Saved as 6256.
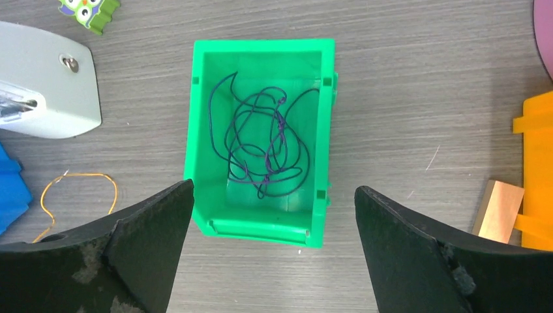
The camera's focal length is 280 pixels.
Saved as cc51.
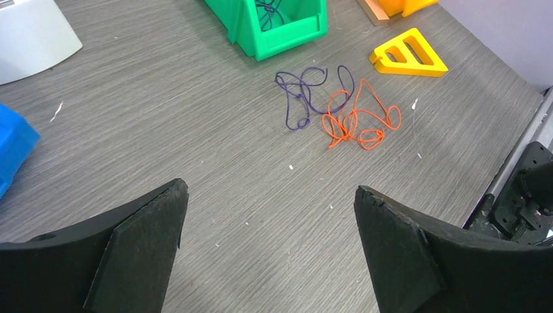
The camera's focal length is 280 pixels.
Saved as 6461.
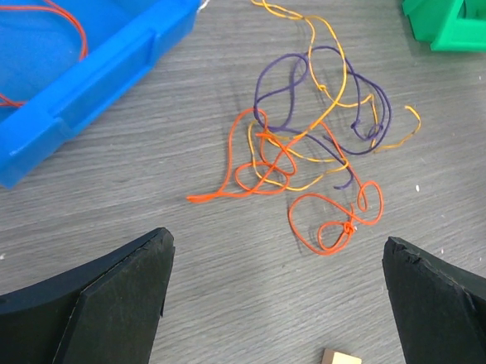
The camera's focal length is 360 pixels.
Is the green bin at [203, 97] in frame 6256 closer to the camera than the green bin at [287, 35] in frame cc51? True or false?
true

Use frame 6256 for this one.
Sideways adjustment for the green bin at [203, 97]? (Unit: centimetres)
left: 6.2 centimeters

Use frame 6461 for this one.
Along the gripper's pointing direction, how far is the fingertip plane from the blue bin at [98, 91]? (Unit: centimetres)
9.1 centimeters

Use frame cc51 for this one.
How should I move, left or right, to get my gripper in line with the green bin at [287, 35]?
right

